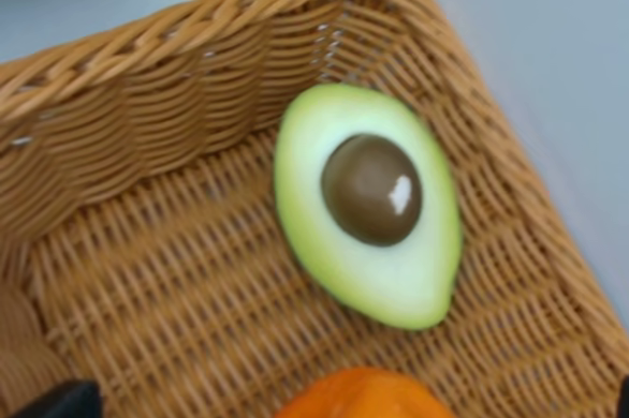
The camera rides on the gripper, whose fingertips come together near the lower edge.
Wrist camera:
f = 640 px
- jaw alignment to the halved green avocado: 0.4cm right and 1.0cm up
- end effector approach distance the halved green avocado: 9.0cm
